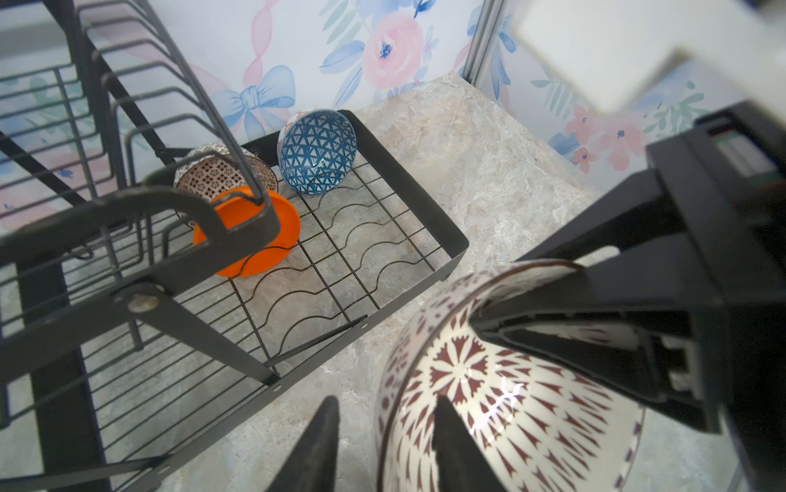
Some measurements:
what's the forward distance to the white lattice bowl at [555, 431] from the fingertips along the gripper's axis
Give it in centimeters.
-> 2.1 centimeters.
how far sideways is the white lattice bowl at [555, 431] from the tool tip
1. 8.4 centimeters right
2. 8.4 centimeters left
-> 1
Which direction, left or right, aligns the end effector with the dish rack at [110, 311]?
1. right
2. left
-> 2
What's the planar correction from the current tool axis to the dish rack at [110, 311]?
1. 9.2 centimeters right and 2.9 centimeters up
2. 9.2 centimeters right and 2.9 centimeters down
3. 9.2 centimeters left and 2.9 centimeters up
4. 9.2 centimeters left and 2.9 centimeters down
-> 3
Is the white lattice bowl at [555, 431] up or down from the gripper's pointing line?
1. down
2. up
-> 1
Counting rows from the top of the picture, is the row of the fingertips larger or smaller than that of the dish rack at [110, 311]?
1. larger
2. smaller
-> 1
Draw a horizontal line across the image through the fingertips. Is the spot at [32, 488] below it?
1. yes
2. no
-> 1
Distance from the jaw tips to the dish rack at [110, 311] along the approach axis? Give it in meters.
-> 0.014 meters.
